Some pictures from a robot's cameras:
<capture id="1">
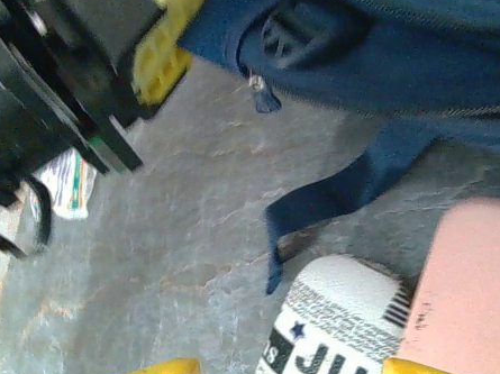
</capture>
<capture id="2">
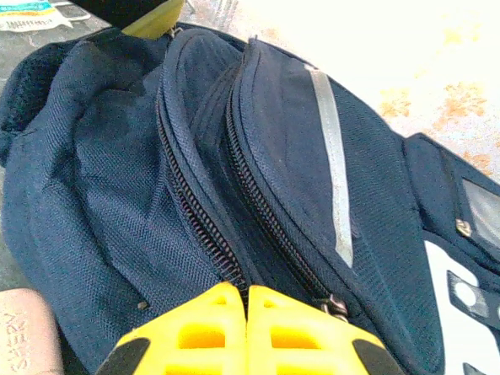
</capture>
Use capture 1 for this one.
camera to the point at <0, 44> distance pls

170 mm.

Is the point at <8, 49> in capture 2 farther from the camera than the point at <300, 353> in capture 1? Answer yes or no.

Yes.

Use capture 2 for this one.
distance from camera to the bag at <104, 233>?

121 mm.

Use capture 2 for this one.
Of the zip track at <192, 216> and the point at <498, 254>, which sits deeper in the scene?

The point at <498, 254>.

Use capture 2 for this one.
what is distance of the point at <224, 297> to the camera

83 mm.

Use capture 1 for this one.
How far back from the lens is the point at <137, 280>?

354 mm.

